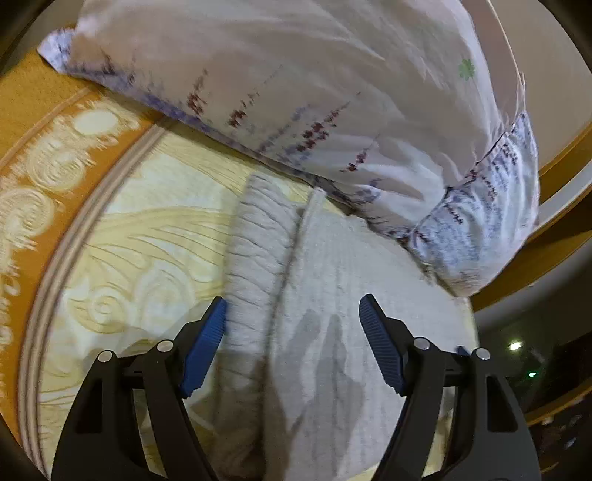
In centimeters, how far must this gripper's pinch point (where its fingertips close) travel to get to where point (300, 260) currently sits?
2.6

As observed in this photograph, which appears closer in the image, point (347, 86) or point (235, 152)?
point (347, 86)

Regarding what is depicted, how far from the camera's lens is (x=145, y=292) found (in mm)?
93

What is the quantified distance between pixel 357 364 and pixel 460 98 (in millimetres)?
234

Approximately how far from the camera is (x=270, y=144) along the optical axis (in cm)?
18.2

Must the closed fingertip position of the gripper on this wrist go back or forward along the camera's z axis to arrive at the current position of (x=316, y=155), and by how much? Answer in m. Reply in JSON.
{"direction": "forward", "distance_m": 0.065}

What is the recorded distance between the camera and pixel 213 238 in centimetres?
13.6

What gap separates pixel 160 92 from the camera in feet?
0.427

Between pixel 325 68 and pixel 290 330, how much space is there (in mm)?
164

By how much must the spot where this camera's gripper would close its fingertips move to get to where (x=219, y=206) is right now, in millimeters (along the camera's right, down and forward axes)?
(-52, -58, 22)

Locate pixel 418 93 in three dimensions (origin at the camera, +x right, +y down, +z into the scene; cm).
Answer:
(9.9, -11.7, 13.6)

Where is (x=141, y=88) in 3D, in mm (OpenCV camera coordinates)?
(-130, -127, 127)

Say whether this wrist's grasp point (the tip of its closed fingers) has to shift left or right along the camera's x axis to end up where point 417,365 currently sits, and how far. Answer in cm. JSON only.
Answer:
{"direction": "right", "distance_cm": 4.4}

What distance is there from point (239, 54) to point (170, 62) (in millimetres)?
52

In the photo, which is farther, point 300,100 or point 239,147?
point 239,147

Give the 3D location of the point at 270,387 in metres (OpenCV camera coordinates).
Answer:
(-0.012, 0.070, 0.091)

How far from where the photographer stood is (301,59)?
0.373 ft

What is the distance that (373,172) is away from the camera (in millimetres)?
211

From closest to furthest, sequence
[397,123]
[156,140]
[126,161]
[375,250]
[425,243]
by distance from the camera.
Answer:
[126,161]
[156,140]
[397,123]
[375,250]
[425,243]

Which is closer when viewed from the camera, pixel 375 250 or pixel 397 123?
pixel 397 123

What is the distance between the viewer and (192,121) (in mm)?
161

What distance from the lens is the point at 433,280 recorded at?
1.104 feet

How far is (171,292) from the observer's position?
0.102 meters

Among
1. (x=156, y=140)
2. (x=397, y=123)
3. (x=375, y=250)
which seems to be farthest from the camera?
(x=375, y=250)

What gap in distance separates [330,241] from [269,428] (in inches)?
5.69

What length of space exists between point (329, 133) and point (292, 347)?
0.161 metres

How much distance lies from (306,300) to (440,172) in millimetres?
233
